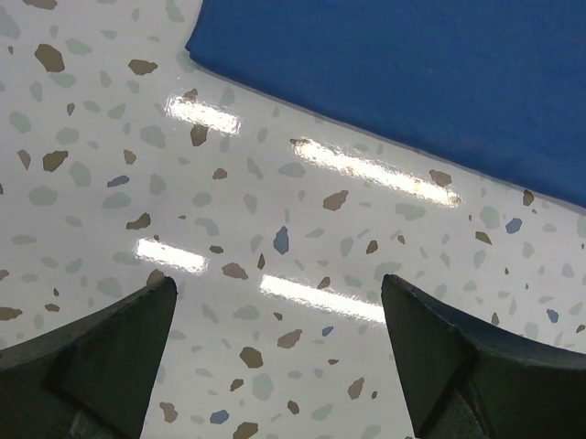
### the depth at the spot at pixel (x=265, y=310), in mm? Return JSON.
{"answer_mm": 286}

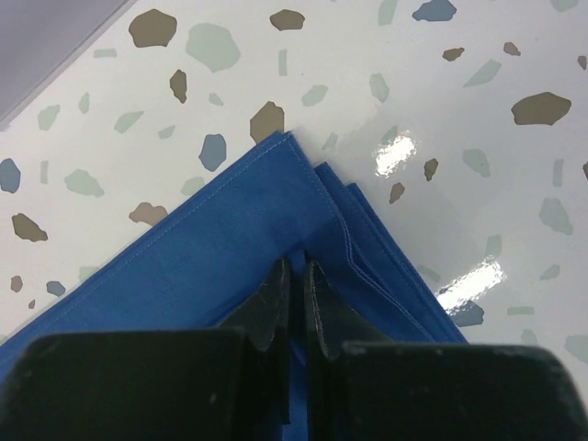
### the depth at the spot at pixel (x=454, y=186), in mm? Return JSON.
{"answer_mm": 152}

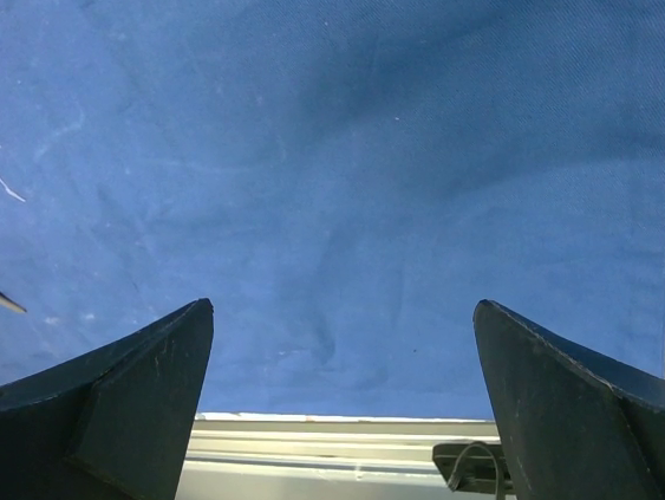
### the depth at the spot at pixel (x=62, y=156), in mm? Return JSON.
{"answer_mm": 211}

